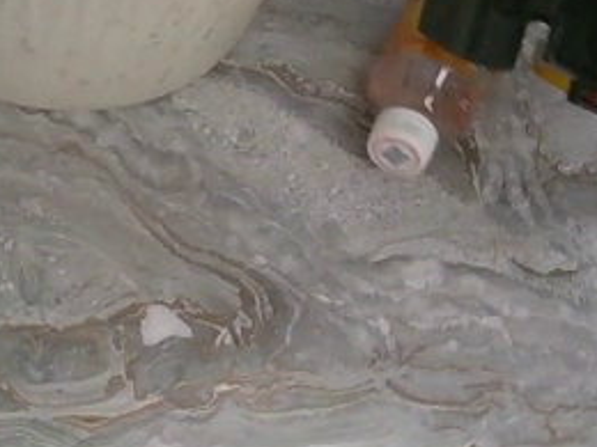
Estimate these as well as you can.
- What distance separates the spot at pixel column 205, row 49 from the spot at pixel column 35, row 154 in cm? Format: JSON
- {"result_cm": 8.9}
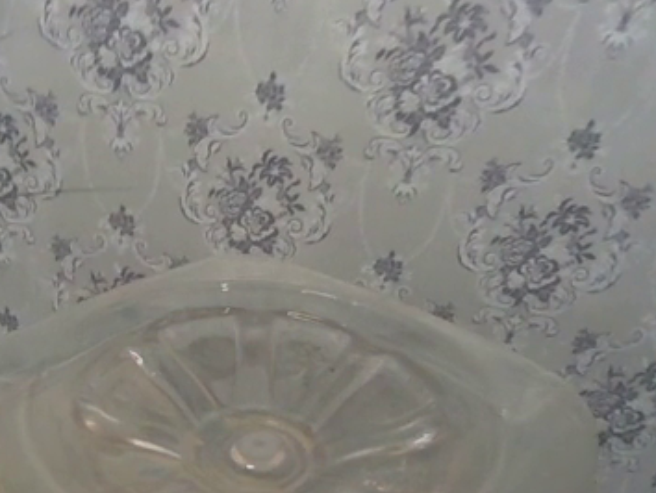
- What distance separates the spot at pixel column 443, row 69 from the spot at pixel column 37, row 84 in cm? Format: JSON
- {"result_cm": 15.7}
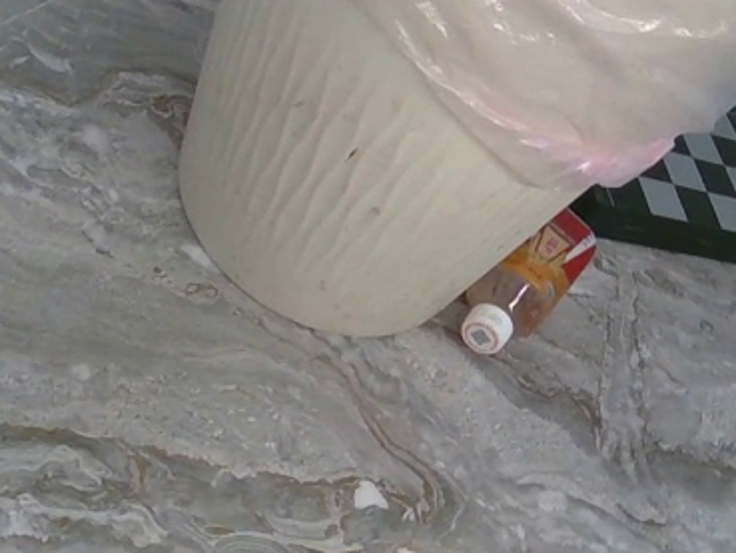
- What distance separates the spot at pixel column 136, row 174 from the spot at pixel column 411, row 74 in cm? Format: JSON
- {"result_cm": 24.4}
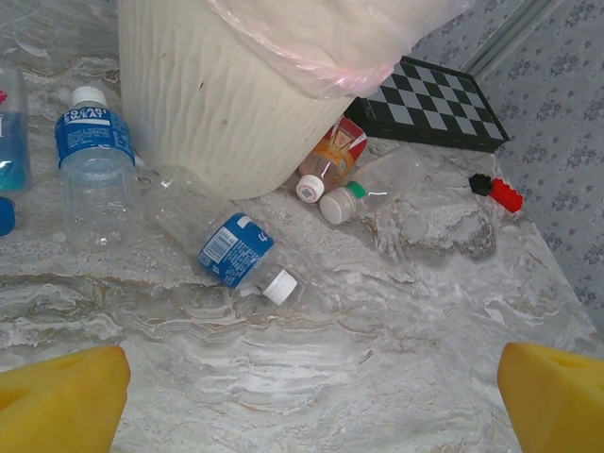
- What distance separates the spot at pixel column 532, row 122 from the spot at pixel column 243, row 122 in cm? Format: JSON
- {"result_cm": 70.6}
